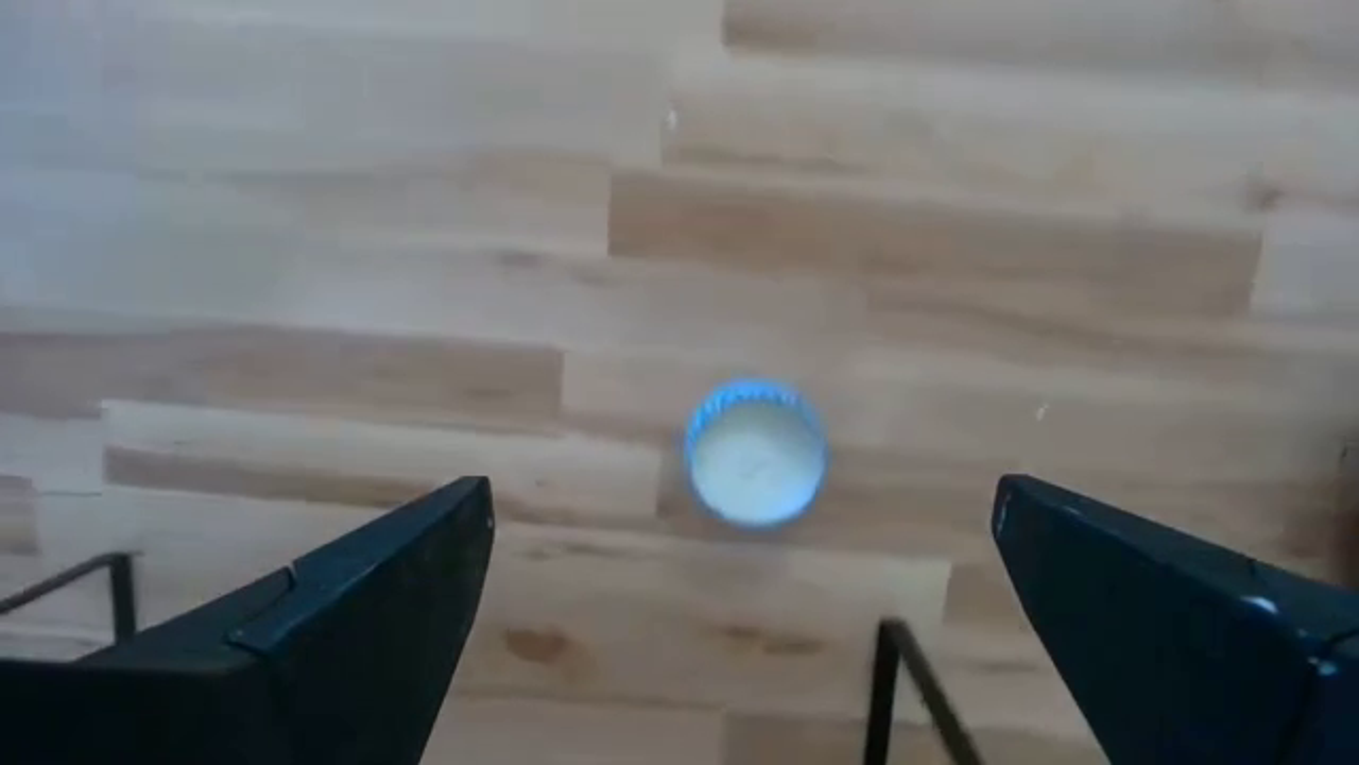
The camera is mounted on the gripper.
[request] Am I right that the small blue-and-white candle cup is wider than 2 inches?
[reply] Yes
